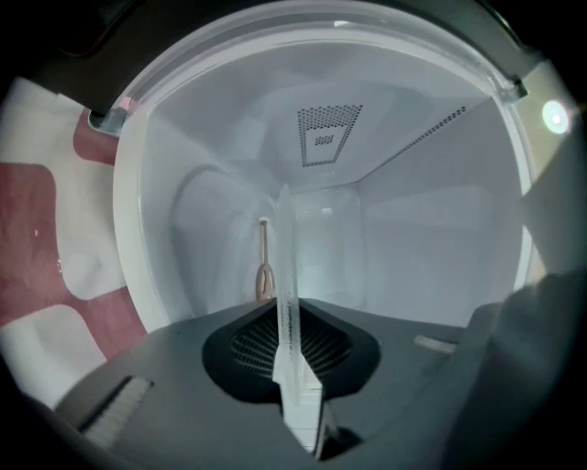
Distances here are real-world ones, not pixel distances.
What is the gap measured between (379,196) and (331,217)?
105 mm

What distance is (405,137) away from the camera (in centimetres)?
9.6

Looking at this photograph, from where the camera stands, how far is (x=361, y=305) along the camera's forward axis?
0.962 feet

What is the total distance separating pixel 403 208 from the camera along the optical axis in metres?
0.149

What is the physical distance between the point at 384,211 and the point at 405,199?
54mm

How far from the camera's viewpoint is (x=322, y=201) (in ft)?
0.925

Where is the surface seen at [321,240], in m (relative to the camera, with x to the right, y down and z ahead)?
(0.066, 0.014, 0.294)

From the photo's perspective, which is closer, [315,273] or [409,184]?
[409,184]

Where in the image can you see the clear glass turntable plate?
(286,276)

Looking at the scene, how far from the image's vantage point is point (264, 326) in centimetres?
8.5

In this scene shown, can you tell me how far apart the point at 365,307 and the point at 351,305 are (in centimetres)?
3.3

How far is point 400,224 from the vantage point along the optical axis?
158 millimetres

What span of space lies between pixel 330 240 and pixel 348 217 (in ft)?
0.201

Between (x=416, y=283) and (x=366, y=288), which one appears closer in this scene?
(x=416, y=283)

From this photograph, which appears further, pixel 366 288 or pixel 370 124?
pixel 366 288

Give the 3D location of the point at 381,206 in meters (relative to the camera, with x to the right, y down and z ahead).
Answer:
(0.148, -0.045, 0.201)

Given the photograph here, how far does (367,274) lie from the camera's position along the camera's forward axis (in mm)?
269

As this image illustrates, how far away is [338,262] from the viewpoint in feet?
0.962
